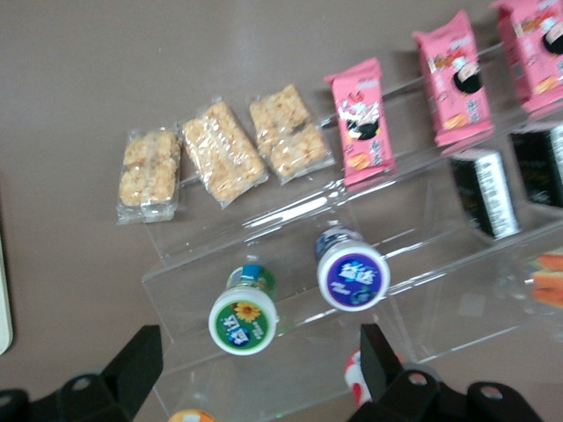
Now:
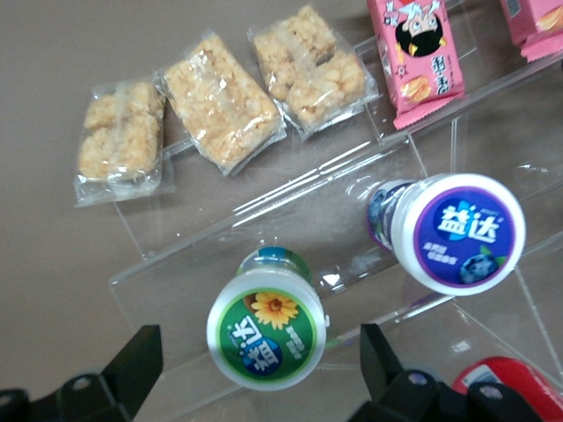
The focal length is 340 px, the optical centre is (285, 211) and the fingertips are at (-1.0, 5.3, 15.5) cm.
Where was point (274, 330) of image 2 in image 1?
[246, 323]
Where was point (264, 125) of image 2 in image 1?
[252, 176]
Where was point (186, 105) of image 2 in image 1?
[198, 153]
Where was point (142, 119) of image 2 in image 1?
[165, 163]
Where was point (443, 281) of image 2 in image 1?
[341, 303]
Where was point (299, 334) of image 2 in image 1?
[260, 326]
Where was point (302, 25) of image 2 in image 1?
[285, 101]
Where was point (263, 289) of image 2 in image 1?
[241, 301]
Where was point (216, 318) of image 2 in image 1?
[214, 315]
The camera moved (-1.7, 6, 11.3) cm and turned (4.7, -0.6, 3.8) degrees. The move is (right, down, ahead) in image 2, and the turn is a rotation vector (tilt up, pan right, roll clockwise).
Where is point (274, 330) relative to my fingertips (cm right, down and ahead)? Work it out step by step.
Same point in image 1: (246, 323)
Lens distortion: small
With the camera's turn undone = (246, 323) rotated by (-4.7, 0.6, -3.8) degrees = (257, 357)
Shift in y = 357 - 330 = 27 px
Pixels from centre = 357 - 211 = 146 px
Depth = (focal length * move down - pixels from centre * move ahead) / shift = (340 * 6 - 146 * 11.3) / 27 = (2040 - 1649.8) / 27 = 390.2 / 27 = 14.5 cm
Right of the camera = (x - centre x) * depth / focal length = (274 - 285) * 14.5 / 340 = -0.5 cm
Down from the camera = (y - centre y) * depth / focal length = (330 - 211) * 14.5 / 340 = 5.1 cm
From the fingertips = (right, down, depth) - fingertips = (-0.5, 5.1, 14.5) - (-1.0, 5.3, 15.5) = (0.5, -0.2, -1.0) cm
Between the fingers? yes
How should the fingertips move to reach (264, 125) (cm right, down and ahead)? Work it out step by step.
Same point in image 1: (252, 176)
Lens distortion: small
With the camera's turn undone = (252, 176) rotated by (-4.7, 0.6, -3.8) degrees = (254, 206)
Shift in y = 206 - 125 = 81 px
Pixels from centre = 206 - 211 = -5 px
Depth = (focal length * move down - pixels from centre * move ahead) / shift = (340 * 6 - (-5) * 11.3) / 81 = (2040 - (-56.5)) / 81 = 2096.5 / 81 = 25.9 cm
Right of the camera = (x - centre x) * depth / focal length = (264 - 285) * 25.9 / 340 = -1.6 cm
Down from the camera = (y - centre y) * depth / focal length = (125 - 211) * 25.9 / 340 = -6.6 cm
From the fingertips = (right, down, depth) - fingertips = (-1.6, -6.6, 25.9) - (-1.0, 5.3, 15.5) = (-0.6, -11.9, 10.4) cm
Between the fingers? no
